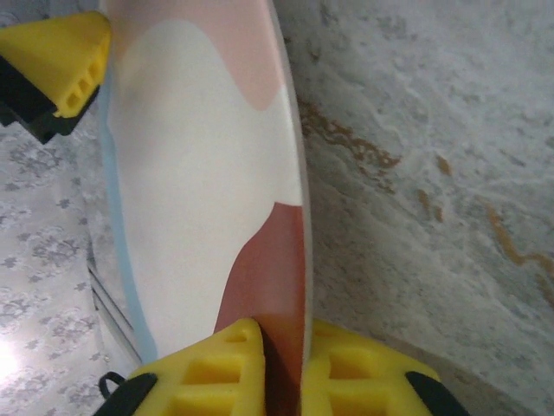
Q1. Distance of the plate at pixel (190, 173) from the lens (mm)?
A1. Looks like 142 mm.

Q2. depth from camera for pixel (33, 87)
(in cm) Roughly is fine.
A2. It's roughly 17 cm from the lens.

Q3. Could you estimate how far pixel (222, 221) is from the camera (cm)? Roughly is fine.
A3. About 13 cm.

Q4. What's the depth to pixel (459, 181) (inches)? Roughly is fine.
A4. Its depth is about 3 in.

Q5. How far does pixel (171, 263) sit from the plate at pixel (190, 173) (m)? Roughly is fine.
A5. About 0.06 m, straight-line.

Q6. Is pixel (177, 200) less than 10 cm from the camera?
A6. no

